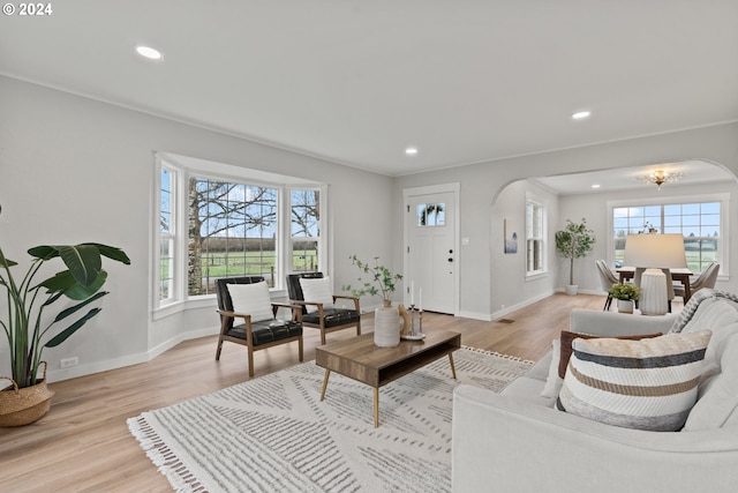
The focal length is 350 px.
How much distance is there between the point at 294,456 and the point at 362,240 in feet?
13.7

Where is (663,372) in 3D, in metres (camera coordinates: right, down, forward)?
(0.92, 0.39, 1.08)

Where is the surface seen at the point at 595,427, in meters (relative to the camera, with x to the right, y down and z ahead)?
(0.67, 0.54, 1.03)

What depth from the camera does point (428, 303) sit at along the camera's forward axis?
6113mm

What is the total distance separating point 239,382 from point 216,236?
7.49 ft

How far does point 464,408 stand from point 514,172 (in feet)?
14.8

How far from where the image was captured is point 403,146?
4.57 meters

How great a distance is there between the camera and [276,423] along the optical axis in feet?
7.51

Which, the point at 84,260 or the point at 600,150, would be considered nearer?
the point at 84,260

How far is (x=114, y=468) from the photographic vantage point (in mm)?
1847

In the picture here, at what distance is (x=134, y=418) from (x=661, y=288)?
409cm

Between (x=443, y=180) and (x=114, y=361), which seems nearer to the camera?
(x=114, y=361)

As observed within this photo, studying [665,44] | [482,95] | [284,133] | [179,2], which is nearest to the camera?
[179,2]

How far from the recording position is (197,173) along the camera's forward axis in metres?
4.35

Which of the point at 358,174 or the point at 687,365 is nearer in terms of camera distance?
the point at 687,365

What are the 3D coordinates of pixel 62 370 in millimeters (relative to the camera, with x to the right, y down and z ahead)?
(-2621, 1056, 2969)

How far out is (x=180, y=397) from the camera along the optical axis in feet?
8.74

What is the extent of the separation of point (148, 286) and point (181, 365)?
852 millimetres

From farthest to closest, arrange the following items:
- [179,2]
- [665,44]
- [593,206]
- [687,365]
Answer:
[593,206] → [665,44] → [179,2] → [687,365]

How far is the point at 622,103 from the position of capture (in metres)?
3.15

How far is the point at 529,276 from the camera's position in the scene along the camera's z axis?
6941mm

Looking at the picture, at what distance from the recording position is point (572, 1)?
6.08 ft

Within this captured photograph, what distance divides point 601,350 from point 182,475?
6.62 ft
